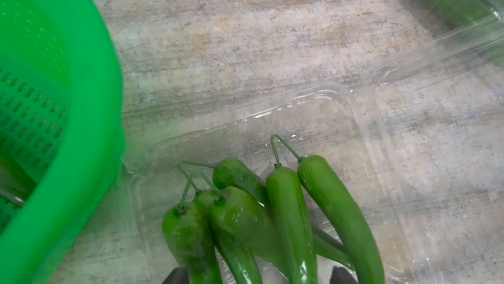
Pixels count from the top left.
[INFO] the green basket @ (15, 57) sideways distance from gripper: Left: 16.9 centimetres
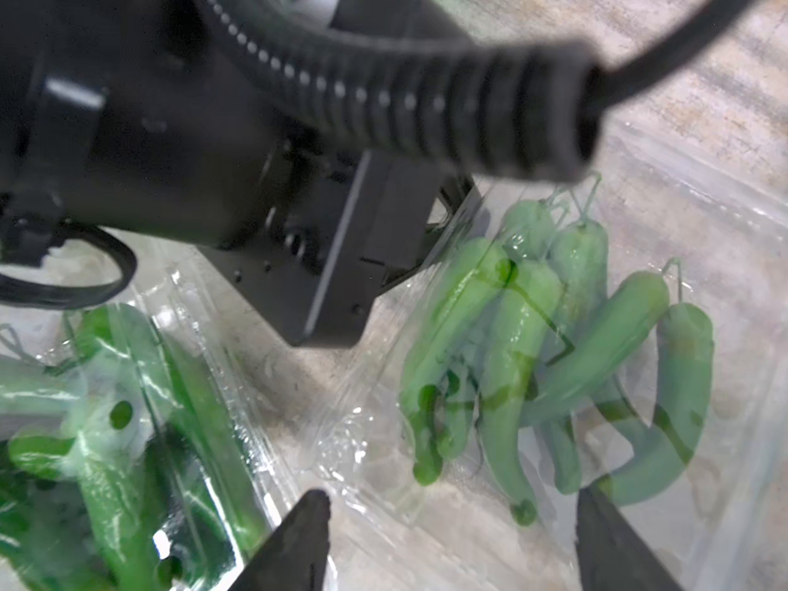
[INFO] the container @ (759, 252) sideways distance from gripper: Right: 16.6 centimetres
